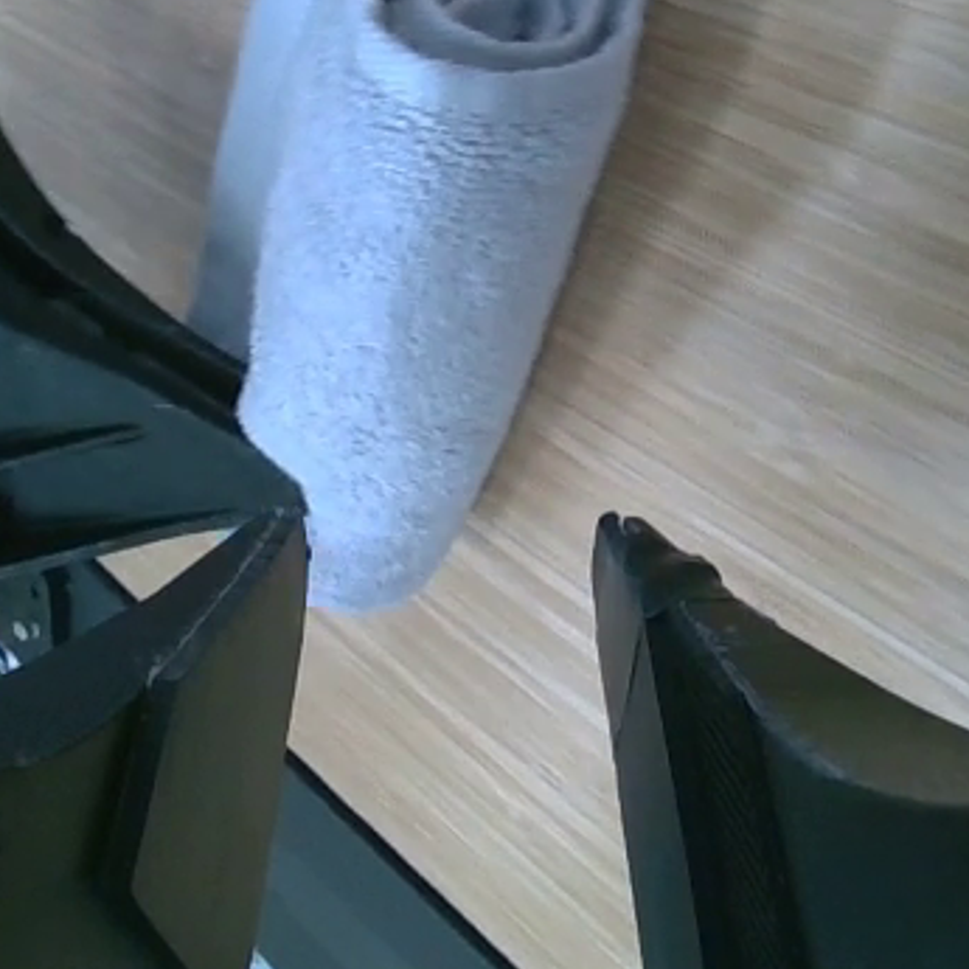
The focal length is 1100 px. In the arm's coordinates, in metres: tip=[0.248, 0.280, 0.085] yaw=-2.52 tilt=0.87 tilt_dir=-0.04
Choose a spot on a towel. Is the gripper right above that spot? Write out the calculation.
Towel: pixel (447, 18)
Going straight down, the gripper lands at: (729, 395)
Error right in the image ~ -0.029 m
Error up in the image ~ 0.064 m
Image right, in the arm's axes = (cos(yaw), sin(yaw)) = (cos(-2.52), sin(-2.52)) = (-0.813, -0.582)
Image up, in the arm's axes = (-sin(yaw), cos(yaw)) = (0.582, -0.813)
Move = error right * image right + error up * image up = -0.029 * (-0.813, -0.582) + 0.064 * (0.582, -0.813) = (0.061, -0.035) m
Target = tip + move = (0.248, 0.280) + (0.061, -0.035) = (0.309, 0.245) m
Distance to move = sqrt(0.061**2 + (-0.035)**2) = 0.070 m
Lined up (within 0.02 m)? 0.070 >= 0.02, so no
